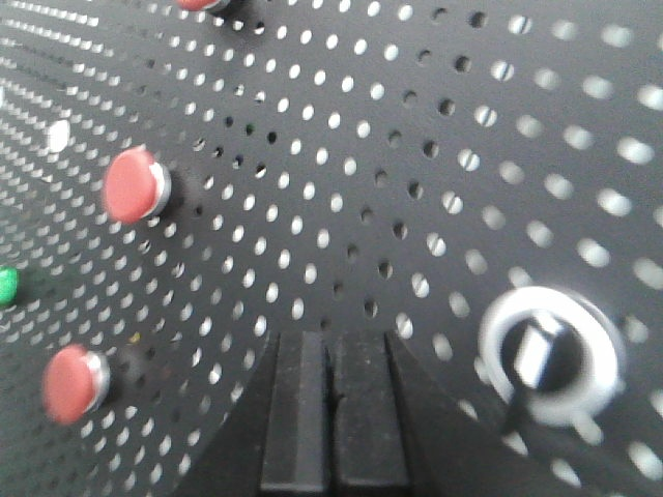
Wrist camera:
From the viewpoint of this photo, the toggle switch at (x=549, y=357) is 14.4 centimetres away.
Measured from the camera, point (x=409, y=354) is 9.9 centimetres away.
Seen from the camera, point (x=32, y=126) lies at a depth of 37.7 centimetres.
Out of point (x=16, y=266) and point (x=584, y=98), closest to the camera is point (x=584, y=98).
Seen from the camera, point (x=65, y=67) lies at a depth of 35.7 centimetres.
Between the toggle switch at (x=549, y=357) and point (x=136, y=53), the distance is 28.2 centimetres.
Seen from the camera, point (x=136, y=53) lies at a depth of 31.1 centimetres.
